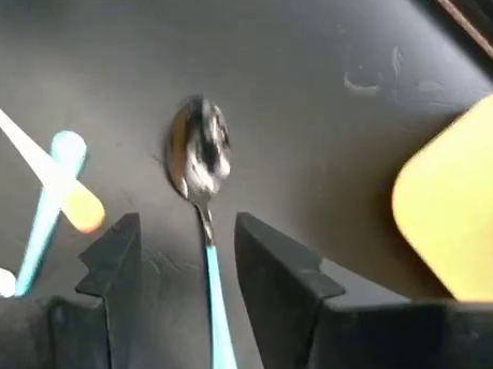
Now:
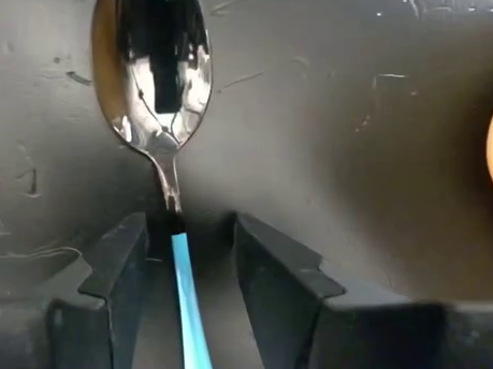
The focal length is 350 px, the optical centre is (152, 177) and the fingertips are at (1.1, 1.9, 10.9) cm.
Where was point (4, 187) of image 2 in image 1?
[111, 216]
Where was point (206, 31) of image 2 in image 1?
[228, 139]
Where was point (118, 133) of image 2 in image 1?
[179, 190]
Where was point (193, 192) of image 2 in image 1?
[220, 227]
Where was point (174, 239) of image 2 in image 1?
[208, 253]
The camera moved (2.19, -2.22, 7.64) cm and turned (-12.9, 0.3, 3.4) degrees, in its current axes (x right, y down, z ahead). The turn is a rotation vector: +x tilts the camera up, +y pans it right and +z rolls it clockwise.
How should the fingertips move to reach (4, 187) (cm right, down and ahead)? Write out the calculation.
Match in image 1: (111, 216)
Lens distortion: small
Corrected for the turn = (111, 216) rotated by (12.9, -0.3, -3.4) degrees = (109, 139)
Disparity in x = 109 - 4 = 105 px
Pixels from centre = 109 - 152 = -43 px
Depth = (focal length · move right - pixels from centre · move ahead) / disparity = (350 · 2.19 - (-43) · 7.64) / 105 = (766.5 - (-328.52)) / 105 = 1095.02 / 105 = 10.4 cm
Right of the camera = (x - centre x) · depth / focal length = (4 - 152) · 10.4 / 350 = -4.4 cm
Down from the camera = (y - centre y) · depth / focal length = (187 - 177) · 10.4 / 350 = 0.3 cm
Offset = (right, down, depth) - fingertips = (-4.4, 0.3, 10.4) - (1.1, 1.9, 10.9) = (-5.5, -1.6, -0.5) cm
Between the fingers? no
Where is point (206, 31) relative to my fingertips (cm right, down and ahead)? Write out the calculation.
Match in image 1: (228, 139)
Lens distortion: small
Corrected for the turn = (228, 139) rotated by (12.9, -0.3, -3.4) degrees = (225, 51)
Disparity in y = 51 - 31 = 20 px
Pixels from centre = 51 - 177 = -126 px
Depth = (focal length · move down - pixels from centre · move ahead) / disparity = (350 · (-2.22) - (-126) · 7.64) / 20 = (-777 - (-962.64)) / 20 = 185.64 / 20 = 9.3 cm
Right of the camera = (x - centre x) · depth / focal length = (206 - 152) · 9.3 / 350 = 1.4 cm
Down from the camera = (y - centre y) · depth / focal length = (31 - 177) · 9.3 / 350 = -3.9 cm
Offset = (right, down, depth) - fingertips = (1.4, -3.9, 9.3) - (1.1, 1.9, 10.9) = (0.3, -5.8, -1.6) cm
Between the fingers? no
